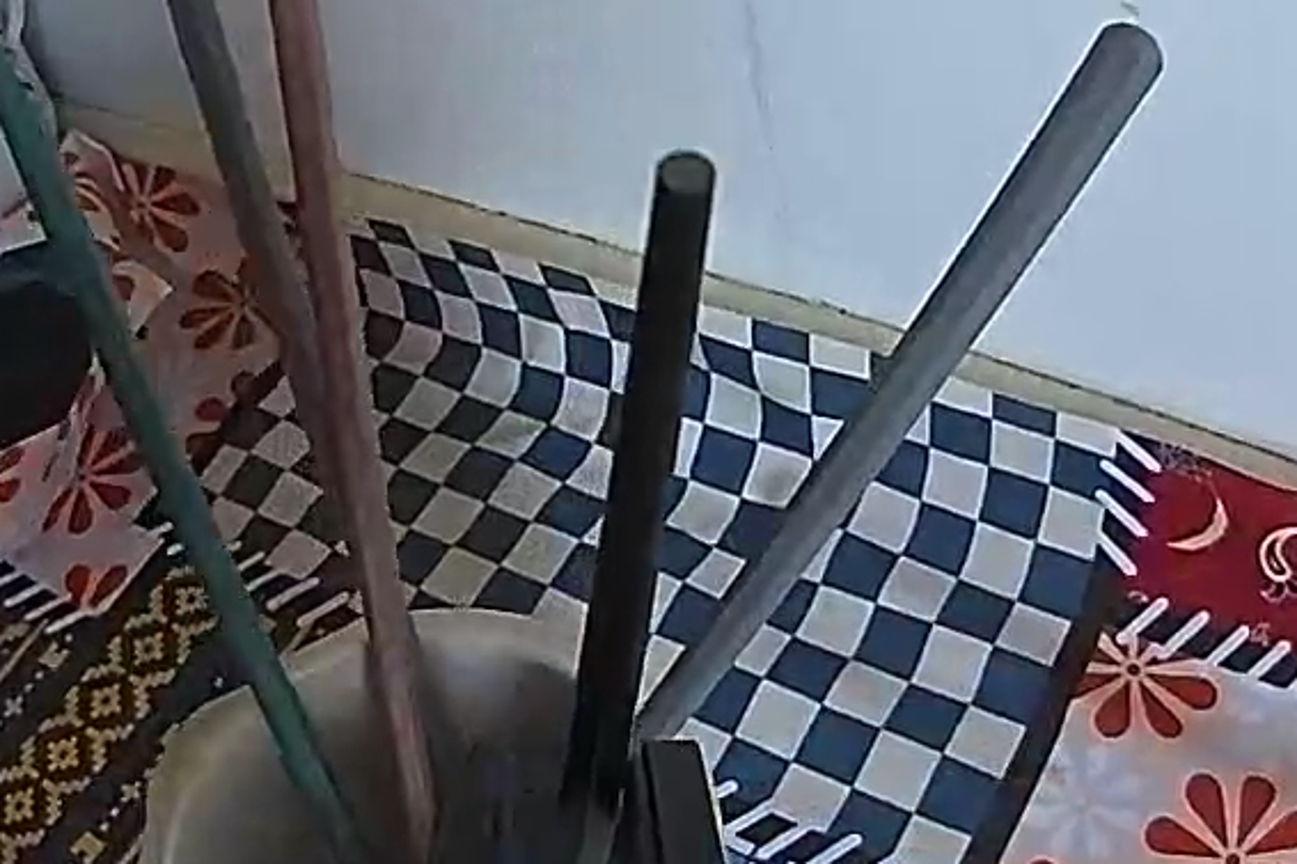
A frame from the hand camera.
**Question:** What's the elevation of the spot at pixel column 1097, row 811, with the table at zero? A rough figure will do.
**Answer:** Roughly 0 centimetres.

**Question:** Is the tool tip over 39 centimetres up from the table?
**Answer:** Nope.

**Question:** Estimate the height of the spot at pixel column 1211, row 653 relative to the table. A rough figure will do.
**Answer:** Roughly 0 centimetres.

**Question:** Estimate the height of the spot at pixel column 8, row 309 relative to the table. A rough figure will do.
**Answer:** Roughly 19 centimetres.

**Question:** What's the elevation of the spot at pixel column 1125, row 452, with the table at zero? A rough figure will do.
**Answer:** Roughly 4 centimetres.

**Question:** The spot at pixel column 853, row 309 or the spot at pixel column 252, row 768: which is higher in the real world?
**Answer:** The spot at pixel column 252, row 768.

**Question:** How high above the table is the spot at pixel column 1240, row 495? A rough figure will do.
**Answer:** Roughly 4 centimetres.

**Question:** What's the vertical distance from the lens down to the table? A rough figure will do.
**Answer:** Roughly 28 centimetres.

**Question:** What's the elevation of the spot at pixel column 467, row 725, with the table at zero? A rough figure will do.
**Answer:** Roughly 8 centimetres.

